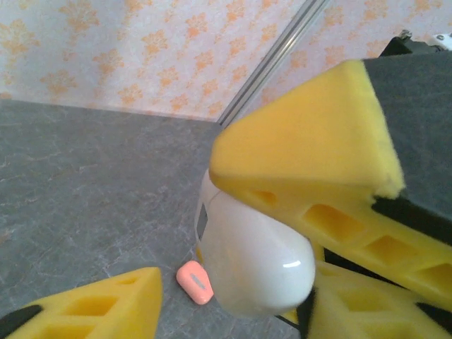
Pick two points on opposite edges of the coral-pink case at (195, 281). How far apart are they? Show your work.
Actual size ~ 5.9 cm
Edge pixels: (182, 265), (210, 298)
Size in pixels = sqrt((210 - 182)**2 + (298 - 265)**2) = 43 px
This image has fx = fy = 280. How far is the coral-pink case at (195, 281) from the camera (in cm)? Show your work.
Distance = focal length * actual size / size in pixels = 280 * 5.9 / 43 = 38.4 cm
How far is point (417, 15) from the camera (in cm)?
57.2
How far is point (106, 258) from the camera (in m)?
0.357
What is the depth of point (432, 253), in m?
0.048
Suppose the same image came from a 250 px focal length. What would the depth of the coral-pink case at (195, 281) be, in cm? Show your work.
Distance = focal length * actual size / size in pixels = 250 * 5.9 / 43 = 34.3 cm
